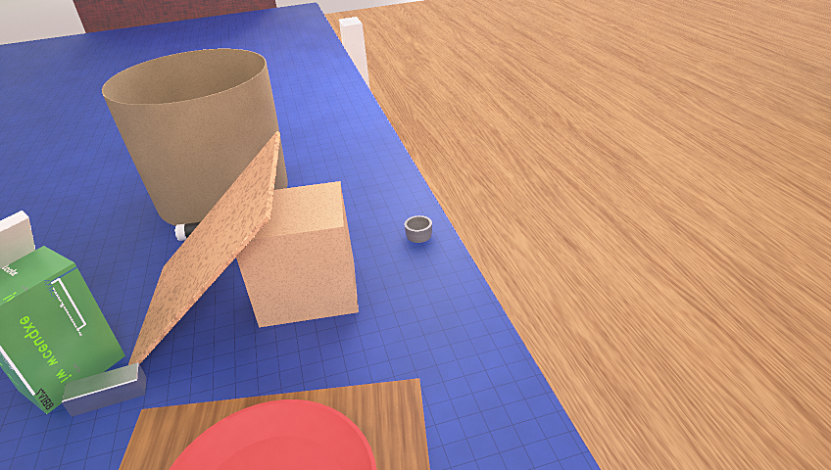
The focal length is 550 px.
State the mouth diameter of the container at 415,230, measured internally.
1 inch

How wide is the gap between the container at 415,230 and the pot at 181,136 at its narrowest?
7 inches

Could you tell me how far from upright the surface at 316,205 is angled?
90 degrees

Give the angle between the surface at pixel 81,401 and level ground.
89 degrees

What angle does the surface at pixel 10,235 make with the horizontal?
56 degrees

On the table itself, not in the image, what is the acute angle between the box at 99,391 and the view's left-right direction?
20 degrees

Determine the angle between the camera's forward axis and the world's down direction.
54 degrees

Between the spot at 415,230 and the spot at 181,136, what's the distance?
10 inches

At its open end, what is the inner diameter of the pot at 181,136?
7 inches

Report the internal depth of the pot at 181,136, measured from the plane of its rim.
6 inches

